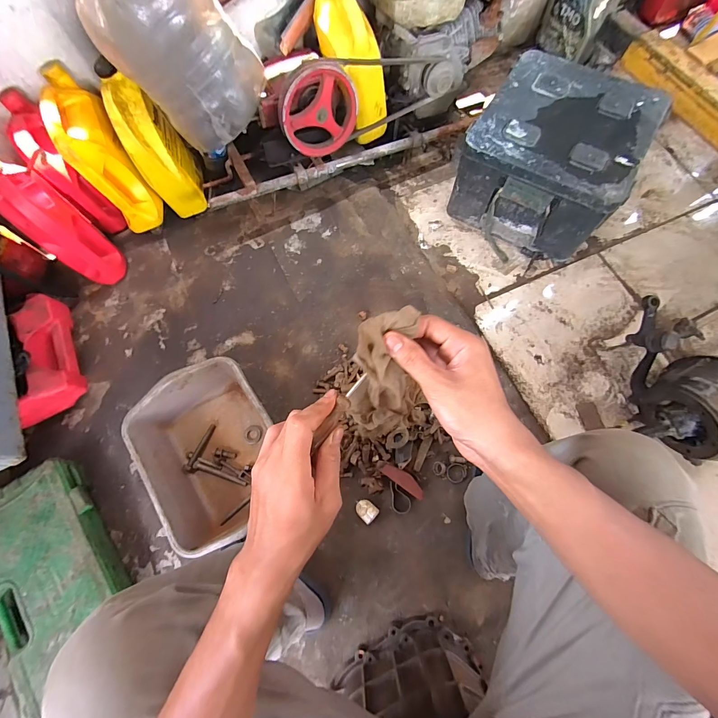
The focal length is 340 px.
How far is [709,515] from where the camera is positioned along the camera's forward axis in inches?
27.54

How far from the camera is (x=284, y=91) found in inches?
28.57

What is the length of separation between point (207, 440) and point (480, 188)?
0.896m

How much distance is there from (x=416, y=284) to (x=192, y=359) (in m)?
0.601

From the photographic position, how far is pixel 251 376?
83.8 centimetres

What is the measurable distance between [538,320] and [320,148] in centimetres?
70.5

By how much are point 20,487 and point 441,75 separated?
132.6 cm

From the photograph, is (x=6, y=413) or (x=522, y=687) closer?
(x=522, y=687)

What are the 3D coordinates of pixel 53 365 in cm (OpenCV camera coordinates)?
(-71.0, 1.6, 79.4)

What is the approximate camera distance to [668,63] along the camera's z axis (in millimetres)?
889

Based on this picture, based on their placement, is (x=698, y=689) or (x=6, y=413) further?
(x=6, y=413)

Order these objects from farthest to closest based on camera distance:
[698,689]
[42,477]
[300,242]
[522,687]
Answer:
[300,242], [42,477], [522,687], [698,689]

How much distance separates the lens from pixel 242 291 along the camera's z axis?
36.39 inches

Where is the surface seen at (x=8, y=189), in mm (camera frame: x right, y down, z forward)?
(-708, -342, 690)

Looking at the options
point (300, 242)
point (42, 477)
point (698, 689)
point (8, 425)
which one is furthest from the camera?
point (300, 242)

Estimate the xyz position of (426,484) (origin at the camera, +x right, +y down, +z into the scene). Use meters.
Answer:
(0.143, 0.267, 0.728)

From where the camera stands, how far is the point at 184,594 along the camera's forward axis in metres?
0.336

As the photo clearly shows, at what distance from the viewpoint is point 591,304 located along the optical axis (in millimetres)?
881

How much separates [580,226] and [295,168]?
70.1 cm

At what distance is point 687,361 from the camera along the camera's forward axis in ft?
2.230

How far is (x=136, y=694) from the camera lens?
0.255m

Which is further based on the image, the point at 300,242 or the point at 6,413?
the point at 300,242

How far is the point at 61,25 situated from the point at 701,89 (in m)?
1.492
